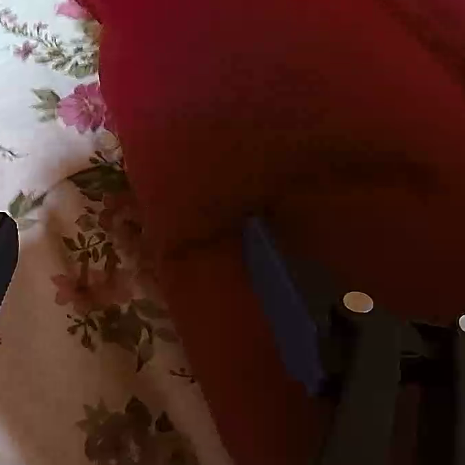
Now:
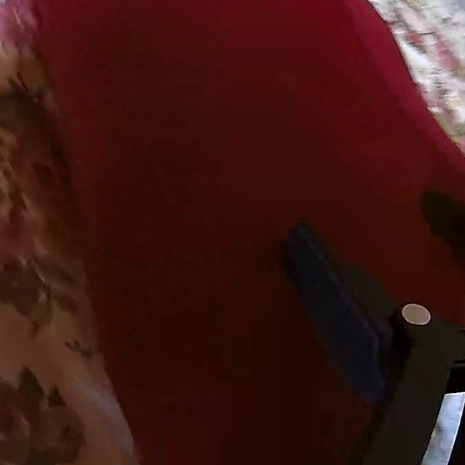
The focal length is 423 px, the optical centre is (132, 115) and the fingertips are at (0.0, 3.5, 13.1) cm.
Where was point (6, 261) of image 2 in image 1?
[107, 308]
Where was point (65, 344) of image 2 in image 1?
[170, 372]
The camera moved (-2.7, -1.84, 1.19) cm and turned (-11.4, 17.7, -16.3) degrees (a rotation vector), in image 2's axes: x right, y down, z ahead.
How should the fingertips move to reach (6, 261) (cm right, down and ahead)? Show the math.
Same point in image 1: (107, 308)
Lens distortion: noticeable, but triangulation still works here
Corrected for the turn = (107, 308) rotated by (11.4, -17.7, 16.3) degrees = (-67, 192)
Shift in x = -67 − 6 = -73 px
Pixels from centre = -67 − 132 = -199 px
Depth = (focal length × move right − pixels from centre × move ahead) / shift = (423 × (-2.7) − (-199) × 1.19) / (-73) = (-1142.1 − (-236.81)) / (-73) = -905.29 / (-73) = 12.4 cm
Right of the camera ≈ -4.0 cm
Down from the camera ≈ 4.6 cm
Offset = (right, down, depth) − fingertips = (-4.0, 4.6, 12.4) − (0.0, 3.5, 13.1) = (-4.0, 1.1, -0.7) cm
Between the fingers? maybe
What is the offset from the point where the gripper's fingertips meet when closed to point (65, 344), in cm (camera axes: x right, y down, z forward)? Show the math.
Same point in image 1: (170, 372)
Lens distortion: too large to triangulate
Depth by eye ≈ 12.2 cm
Right of the camera ≈ -2.2 cm
Down from the camera ≈ 7.4 cm
Offset = (right, down, depth) − fingertips = (-2.2, 7.4, 12.2) − (0.0, 3.5, 13.1) = (-2.2, 3.9, -0.9) cm
Between the fingers? no
